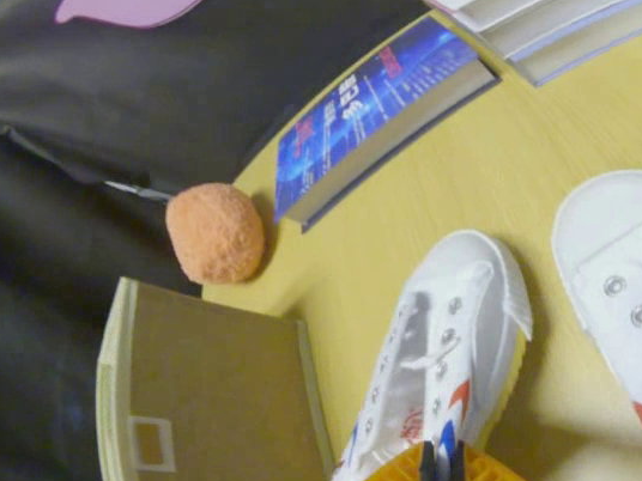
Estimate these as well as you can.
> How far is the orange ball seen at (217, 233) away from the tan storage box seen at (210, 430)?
roughly 10.6 inches
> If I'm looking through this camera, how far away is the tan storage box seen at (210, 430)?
roughly 9.3 inches
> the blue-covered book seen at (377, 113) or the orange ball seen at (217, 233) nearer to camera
the blue-covered book
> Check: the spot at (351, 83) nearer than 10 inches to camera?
no
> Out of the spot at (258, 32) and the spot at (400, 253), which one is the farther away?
the spot at (258, 32)
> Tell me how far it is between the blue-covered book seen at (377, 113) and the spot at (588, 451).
roughly 13.5 inches
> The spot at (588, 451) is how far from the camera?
roughly 5.0 inches
